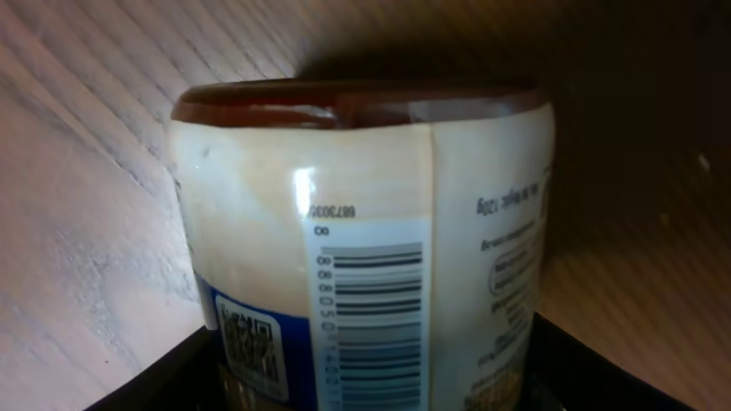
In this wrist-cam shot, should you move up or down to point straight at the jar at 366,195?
Up.
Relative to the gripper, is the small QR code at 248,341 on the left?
Yes.
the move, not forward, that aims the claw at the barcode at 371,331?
0.2cm to the right; 3.1cm up.
